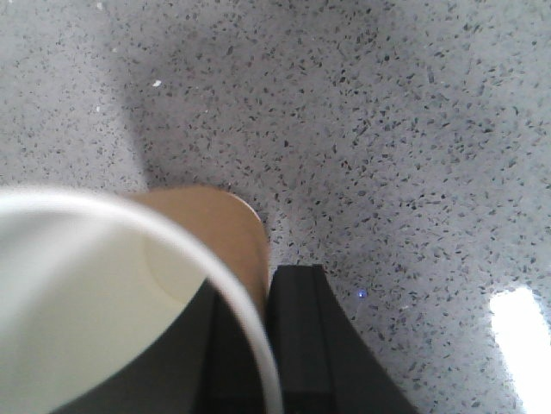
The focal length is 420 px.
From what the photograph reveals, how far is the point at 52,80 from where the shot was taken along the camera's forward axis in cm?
25.1

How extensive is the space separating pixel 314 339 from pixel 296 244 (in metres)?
0.122

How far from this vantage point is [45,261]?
11.9 centimetres

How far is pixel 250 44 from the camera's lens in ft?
0.675

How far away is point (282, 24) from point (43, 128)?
0.517 feet

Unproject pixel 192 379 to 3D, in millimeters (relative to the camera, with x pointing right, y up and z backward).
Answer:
(-11, -28, -63)

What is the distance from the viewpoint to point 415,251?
0.188 metres

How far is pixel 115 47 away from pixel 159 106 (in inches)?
1.66

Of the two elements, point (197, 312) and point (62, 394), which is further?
point (62, 394)

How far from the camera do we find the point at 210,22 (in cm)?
21.2

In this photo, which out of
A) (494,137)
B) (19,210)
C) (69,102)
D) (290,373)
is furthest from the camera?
(69,102)

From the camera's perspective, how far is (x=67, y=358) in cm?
12.7

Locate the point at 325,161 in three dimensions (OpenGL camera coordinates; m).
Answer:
(0.028, 0.013, -0.198)

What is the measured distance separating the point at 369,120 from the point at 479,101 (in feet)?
0.144

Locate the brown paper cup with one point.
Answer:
(228,234)

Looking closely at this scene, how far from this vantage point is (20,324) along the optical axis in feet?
0.374

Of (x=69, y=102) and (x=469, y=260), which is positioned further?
(x=69, y=102)

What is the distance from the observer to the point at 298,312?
3.64 inches
